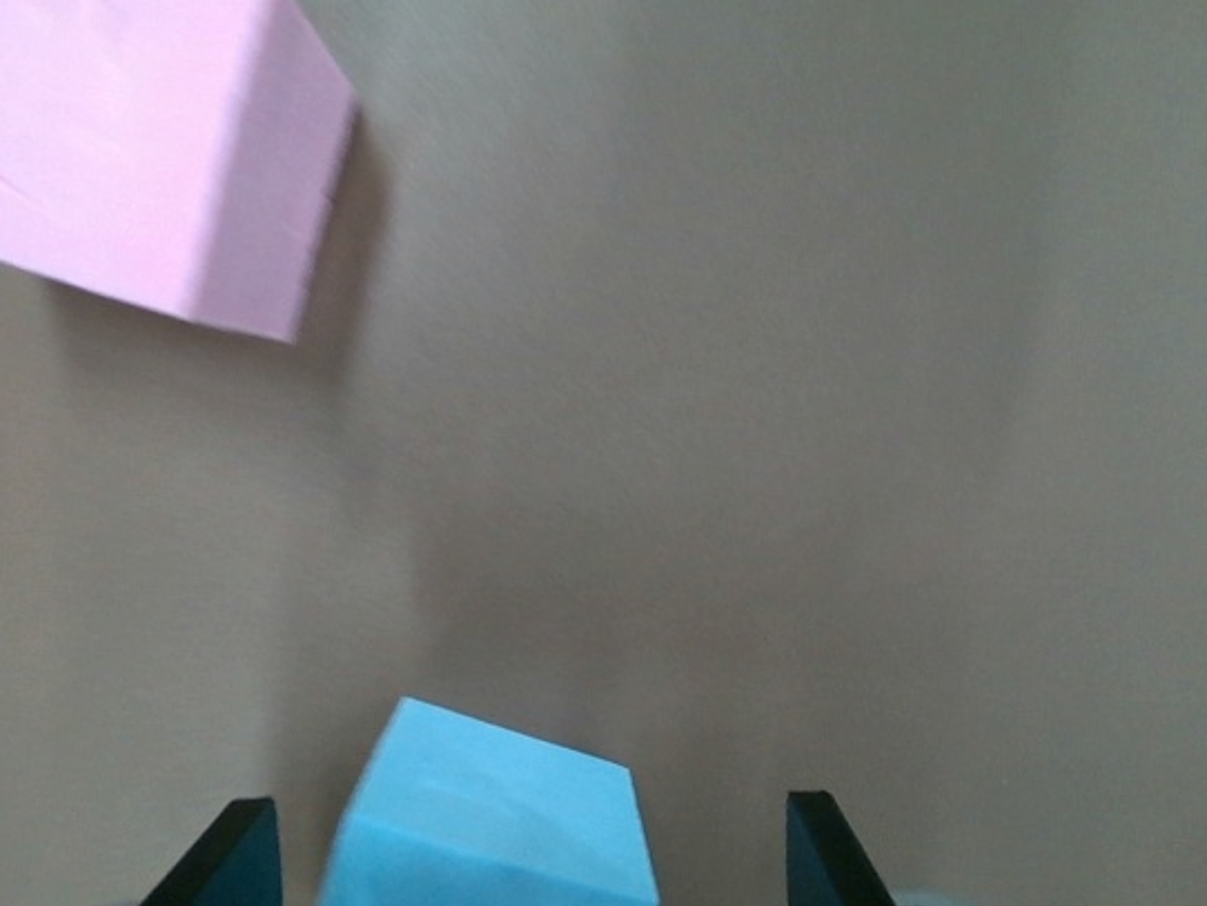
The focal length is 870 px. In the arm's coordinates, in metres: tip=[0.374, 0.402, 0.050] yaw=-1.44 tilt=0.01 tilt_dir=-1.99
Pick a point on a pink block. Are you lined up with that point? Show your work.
Pink block: at (119, 125)
Spot straight below the gripper: (543, 705)
Error right in the image ≈ -0.067 m
Error up in the image ≈ 0.124 m
Image right, in the arm's axes = (cos(yaw), sin(yaw)) = (cos(-1.44), sin(-1.44)) = (0.130, -0.991)
Image up, in the arm's axes = (-sin(yaw), cos(yaw)) = (0.991, 0.130)
Move = error right * image right + error up * image up = -0.067 * (0.130, -0.991) + 0.124 * (0.991, 0.130) = (0.114, 0.083) m
Target = tip + move = (0.374, 0.402) + (0.114, 0.083) = (0.488, 0.485) m
Length of the move = sqrt(0.114^2 + 0.083^2) = 0.141 m
Lined up (within 0.02 m)? 0.141 >= 0.02, so no
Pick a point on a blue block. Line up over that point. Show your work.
Blue block: at (488, 898)
Spot straight below the gripper: (543, 705)
Error right in the image ≈ -0.009 m
Error up in the image ≈ -0.013 m
Image right, in the arm's axes = (cos(yaw), sin(yaw)) = (cos(-1.44), sin(-1.44)) = (0.130, -0.991)
Image up, in the arm's axes = (-sin(yaw), cos(yaw)) = (0.991, 0.130)
Move = error right * image right + error up * image up = -0.009 * (0.130, -0.991) + (-0.013) * (0.991, 0.130) = (-0.014, 0.007) m
Target = tip + move = (0.374, 0.402) + (-0.014, 0.007) = (0.360, 0.409) m
Length of the move = sqrt((-0.014)^2 + 0.007^2) = 0.016 m
Lined up to begin with (within 0.02 m)? 0.016 < 0.02, so yes
